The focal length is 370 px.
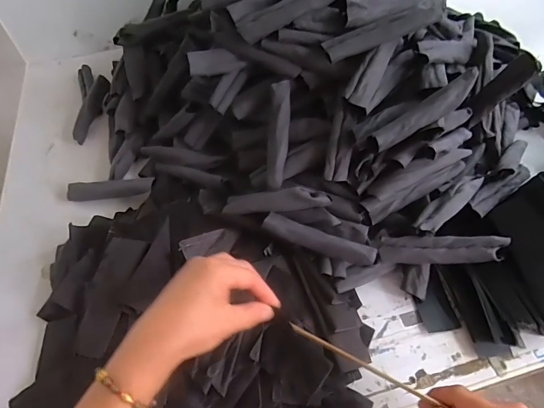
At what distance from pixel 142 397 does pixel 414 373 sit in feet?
1.051

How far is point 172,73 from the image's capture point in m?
0.610

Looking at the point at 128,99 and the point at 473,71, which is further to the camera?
the point at 128,99

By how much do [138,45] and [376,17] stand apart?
415 mm

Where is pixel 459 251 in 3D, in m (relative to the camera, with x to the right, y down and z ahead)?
(0.233, 0.059, 0.463)

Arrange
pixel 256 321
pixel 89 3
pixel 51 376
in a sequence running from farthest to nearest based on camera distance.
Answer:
pixel 89 3
pixel 51 376
pixel 256 321

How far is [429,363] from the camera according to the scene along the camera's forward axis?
453 mm

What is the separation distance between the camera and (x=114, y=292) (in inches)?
18.26

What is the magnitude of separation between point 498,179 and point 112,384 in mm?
532

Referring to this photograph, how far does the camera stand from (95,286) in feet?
1.542

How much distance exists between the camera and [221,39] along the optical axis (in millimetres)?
521

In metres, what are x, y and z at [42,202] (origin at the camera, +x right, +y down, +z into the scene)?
(-0.377, -0.003, 0.612)

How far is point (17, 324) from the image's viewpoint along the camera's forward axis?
19.27 inches

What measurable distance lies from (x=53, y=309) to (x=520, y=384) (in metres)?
1.274

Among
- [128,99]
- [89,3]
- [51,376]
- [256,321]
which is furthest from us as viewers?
[89,3]

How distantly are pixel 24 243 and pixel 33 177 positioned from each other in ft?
0.421

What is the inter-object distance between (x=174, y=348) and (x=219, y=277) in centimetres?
6.6

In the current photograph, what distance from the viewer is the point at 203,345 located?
30.6 cm

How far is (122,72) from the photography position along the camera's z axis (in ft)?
2.168

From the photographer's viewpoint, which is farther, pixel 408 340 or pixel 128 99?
pixel 128 99

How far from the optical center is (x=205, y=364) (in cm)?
42.5

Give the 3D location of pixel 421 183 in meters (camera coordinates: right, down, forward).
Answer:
(0.201, -0.028, 0.505)

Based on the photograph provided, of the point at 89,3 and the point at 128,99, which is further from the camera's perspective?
the point at 89,3
